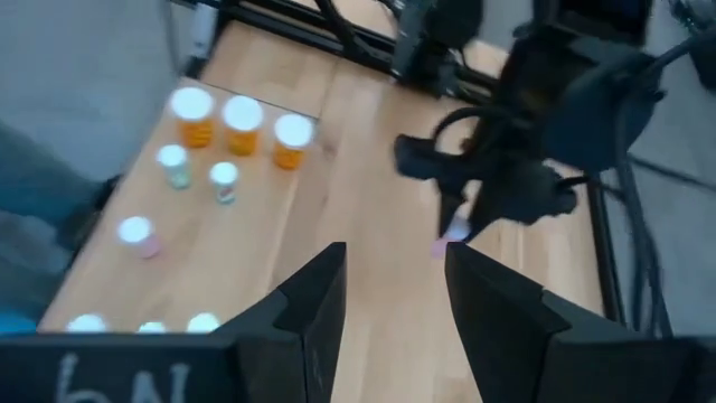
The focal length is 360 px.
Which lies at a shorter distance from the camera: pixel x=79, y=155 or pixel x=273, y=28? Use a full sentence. Weighing pixel x=79, y=155 against pixel x=273, y=28 for camera distance, the nearer is pixel x=273, y=28.
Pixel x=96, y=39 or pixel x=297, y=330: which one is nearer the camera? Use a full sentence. In the depth comparison of pixel x=96, y=39 and pixel x=297, y=330, the closer one is pixel x=297, y=330.
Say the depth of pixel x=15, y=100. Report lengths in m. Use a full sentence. Relative to the camera, pixel x=15, y=100 sits at a depth of 1.28 metres.
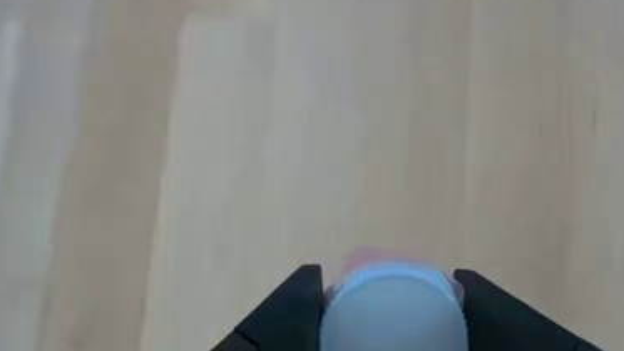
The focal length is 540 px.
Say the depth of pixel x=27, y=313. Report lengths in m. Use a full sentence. Relative to the camera, pixel x=27, y=313 sits at a depth of 0.25 metres.
